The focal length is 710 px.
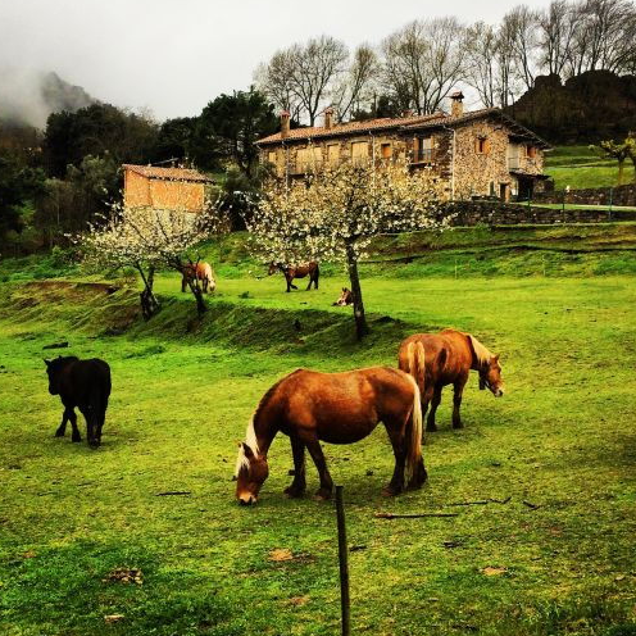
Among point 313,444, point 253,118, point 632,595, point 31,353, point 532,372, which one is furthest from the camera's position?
point 253,118

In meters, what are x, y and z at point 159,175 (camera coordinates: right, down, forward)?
(-14.84, -13.42, 66.69)

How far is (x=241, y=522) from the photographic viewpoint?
9.42 meters

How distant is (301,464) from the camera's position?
33.5 ft

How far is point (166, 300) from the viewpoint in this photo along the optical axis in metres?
34.4

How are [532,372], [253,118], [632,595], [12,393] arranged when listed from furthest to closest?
[253,118]
[12,393]
[532,372]
[632,595]

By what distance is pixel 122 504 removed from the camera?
10.6 metres

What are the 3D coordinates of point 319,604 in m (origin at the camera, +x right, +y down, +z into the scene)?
(0.02, 2.71, 6.87)

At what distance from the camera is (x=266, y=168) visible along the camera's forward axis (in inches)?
2569

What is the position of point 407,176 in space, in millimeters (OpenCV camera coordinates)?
(6137, -9764, 48686)

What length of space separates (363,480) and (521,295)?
18432 mm

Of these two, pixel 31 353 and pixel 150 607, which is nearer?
pixel 150 607

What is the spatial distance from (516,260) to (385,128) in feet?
99.1

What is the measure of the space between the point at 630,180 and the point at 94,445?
63.2 m

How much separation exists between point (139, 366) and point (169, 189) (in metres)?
45.5

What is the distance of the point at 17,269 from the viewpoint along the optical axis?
56363mm

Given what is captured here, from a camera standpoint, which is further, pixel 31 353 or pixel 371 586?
pixel 31 353

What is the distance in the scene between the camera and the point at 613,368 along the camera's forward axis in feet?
55.3

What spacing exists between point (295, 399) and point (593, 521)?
3978 millimetres

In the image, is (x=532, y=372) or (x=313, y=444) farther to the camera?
(x=532, y=372)

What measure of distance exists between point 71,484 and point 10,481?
1.10 m

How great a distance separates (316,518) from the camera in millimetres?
9437

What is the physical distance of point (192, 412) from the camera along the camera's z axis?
1706 centimetres
